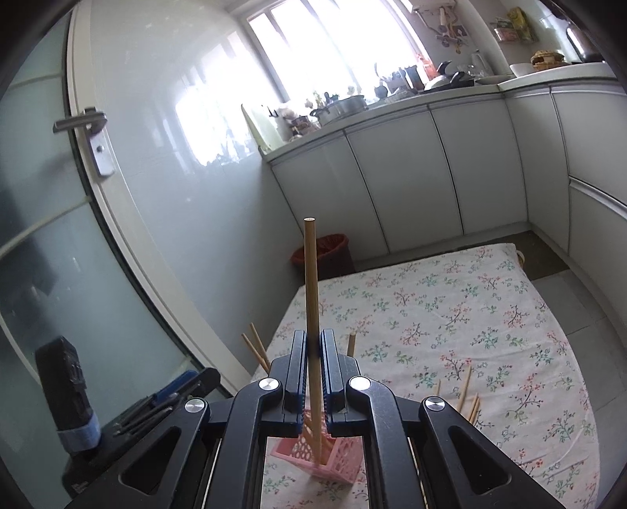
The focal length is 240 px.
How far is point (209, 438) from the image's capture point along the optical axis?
62 mm

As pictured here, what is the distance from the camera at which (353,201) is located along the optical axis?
1.079m

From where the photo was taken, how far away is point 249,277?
80.1cm

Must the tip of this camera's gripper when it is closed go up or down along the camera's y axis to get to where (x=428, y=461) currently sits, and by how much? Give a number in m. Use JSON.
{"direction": "down", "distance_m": 0.021}

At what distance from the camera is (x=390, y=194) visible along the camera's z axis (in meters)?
1.012

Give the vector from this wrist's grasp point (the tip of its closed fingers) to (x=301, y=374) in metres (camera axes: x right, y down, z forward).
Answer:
(-0.006, 0.002, -0.041)

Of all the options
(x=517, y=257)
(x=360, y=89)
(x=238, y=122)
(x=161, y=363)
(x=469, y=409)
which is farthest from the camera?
(x=360, y=89)

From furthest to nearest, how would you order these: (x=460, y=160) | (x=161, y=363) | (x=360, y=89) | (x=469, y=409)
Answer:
(x=360, y=89)
(x=460, y=160)
(x=161, y=363)
(x=469, y=409)

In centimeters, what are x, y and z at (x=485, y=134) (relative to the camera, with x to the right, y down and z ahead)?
(74.9, -61.9, 72.5)

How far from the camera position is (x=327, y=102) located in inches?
38.52

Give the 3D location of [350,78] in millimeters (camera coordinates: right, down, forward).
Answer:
(238, -1328, 1218)

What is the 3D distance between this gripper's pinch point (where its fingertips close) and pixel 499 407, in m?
0.297

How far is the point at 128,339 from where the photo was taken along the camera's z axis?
0.307m

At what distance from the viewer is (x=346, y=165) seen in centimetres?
99.5

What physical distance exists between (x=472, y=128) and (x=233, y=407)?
1186mm

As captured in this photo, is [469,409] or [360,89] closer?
[469,409]

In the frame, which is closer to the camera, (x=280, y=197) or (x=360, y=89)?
(x=280, y=197)

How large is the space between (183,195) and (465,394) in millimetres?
782

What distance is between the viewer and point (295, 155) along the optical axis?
3.364 ft

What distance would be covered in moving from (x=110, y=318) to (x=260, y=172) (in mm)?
888

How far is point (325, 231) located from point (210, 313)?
753mm

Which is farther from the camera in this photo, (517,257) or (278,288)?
(278,288)

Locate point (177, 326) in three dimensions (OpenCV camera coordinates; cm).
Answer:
(-25.8, 9.6, 39.4)

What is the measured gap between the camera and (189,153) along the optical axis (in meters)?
0.622

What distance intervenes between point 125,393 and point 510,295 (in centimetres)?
70.8

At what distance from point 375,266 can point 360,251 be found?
0.112 m

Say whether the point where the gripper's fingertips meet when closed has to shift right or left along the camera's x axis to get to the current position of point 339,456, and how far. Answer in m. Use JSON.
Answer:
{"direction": "right", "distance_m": 0.025}
